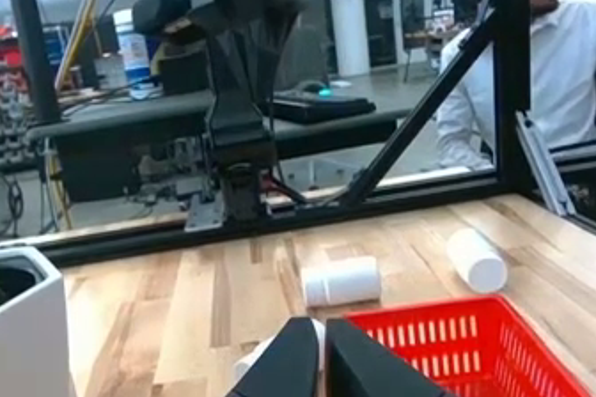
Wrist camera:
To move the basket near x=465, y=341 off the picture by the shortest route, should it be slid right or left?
right

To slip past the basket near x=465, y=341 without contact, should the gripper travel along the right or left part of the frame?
left

